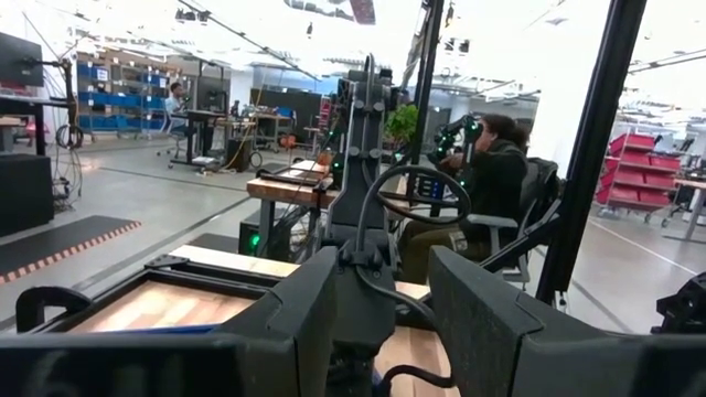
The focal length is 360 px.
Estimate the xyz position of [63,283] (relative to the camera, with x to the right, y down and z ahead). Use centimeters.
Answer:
(-176.1, 49.9, 212.7)

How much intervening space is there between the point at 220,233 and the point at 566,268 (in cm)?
311.7

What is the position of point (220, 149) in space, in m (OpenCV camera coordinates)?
(-2.189, -0.838, 5.755)

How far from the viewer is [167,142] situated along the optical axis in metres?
5.81

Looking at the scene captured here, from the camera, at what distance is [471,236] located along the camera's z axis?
207.7 cm

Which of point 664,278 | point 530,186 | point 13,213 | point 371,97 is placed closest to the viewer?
point 371,97

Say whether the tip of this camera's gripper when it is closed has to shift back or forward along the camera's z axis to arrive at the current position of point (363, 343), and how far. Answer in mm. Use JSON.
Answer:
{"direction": "forward", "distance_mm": 143}

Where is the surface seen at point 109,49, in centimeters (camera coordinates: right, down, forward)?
(-347.6, -215.3, 499.1)

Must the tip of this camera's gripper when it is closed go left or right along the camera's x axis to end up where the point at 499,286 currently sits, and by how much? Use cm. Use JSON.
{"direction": "right", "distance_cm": 2.1}

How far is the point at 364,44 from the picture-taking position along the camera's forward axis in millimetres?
5162

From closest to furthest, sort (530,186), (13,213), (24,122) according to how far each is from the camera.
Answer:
(530,186) < (13,213) < (24,122)

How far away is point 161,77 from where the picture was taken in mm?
5429

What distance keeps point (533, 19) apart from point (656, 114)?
2.15 metres

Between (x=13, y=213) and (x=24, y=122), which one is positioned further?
(x=24, y=122)

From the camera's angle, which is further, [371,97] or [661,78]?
[661,78]

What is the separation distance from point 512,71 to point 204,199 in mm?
4320

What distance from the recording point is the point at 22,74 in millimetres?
3214

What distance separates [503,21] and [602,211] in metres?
3.42

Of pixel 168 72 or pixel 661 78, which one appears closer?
pixel 661 78

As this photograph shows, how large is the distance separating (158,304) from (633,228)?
250.30 inches

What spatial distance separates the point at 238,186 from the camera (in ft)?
16.27

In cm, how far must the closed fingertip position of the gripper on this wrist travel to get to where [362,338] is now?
16.3

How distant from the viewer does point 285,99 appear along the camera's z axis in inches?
218.19

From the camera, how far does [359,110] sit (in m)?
0.42

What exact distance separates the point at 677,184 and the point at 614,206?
792 millimetres

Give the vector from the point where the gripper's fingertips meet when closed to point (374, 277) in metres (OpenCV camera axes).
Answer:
(0.005, 0.041, 0.173)

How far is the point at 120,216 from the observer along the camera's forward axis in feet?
10.80
